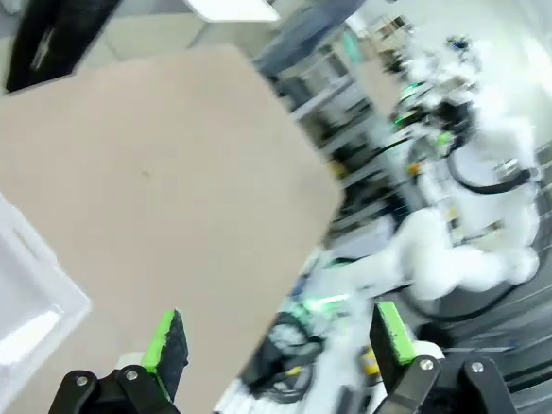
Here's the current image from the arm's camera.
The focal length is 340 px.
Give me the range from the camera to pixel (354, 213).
259.0 cm

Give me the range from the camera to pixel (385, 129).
241.5 cm

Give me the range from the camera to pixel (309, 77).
309.5 cm

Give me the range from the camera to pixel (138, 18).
205.6 cm

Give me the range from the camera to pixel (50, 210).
40.6 cm

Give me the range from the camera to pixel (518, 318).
258.8 cm

